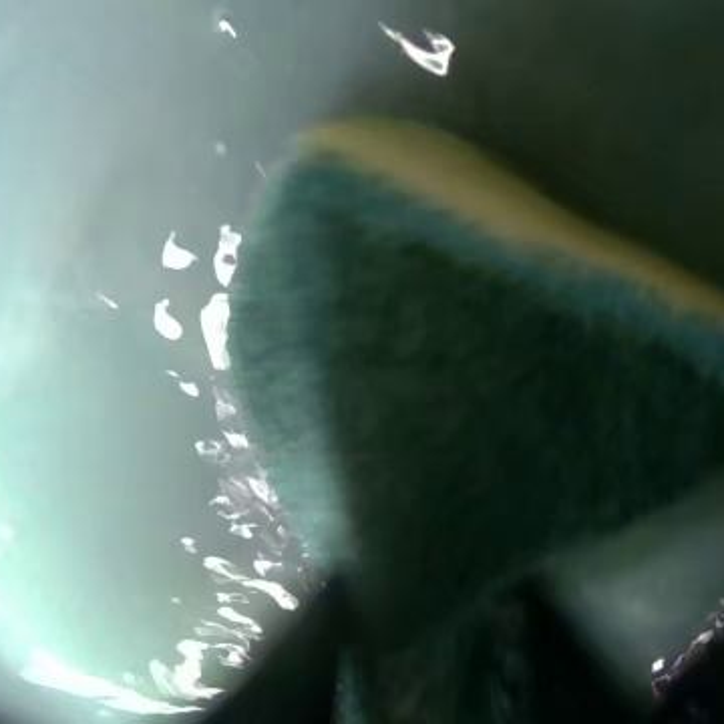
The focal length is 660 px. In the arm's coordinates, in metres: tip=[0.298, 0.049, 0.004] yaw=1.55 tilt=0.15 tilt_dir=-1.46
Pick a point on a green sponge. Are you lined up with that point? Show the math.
Green sponge: at (503, 381)
Going straight down, the gripper lands at: (422, 594)
Error right in the image ≈ 0.009 m
Error up in the image ≈ 0.033 m
Image right, in the arm's axes = (cos(yaw), sin(yaw)) = (cos(1.55), sin(1.55)) = (0.021, 1.000)
Image up, in the arm's axes = (-sin(yaw), cos(yaw)) = (-1.000, 0.021)
Move = error right × image right + error up × image up = 0.009 × (0.021, 1.000) + 0.033 × (-1.000, 0.021) = (-0.033, 0.010) m
Target = tip + move = (0.298, 0.049) + (-0.033, 0.010) = (0.265, 0.059) m
Distance to move = √((-0.033)² + 0.010²) = 0.034 m
Lined up (within 0.02 m)? 0.034 ≥ 0.02, so no
